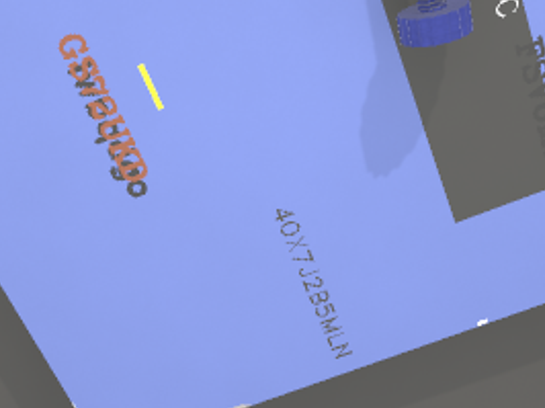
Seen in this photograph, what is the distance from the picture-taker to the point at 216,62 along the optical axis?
19.2 centimetres

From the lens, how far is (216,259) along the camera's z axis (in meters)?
0.210

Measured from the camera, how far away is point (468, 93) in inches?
7.78

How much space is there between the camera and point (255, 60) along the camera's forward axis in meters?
0.193

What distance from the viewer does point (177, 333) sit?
0.713 feet

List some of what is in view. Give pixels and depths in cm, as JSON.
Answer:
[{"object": "book", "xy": [263, 83], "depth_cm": 19.5}, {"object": "bolt", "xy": [431, 5], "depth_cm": 18.1}]

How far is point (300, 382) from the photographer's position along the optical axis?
224mm
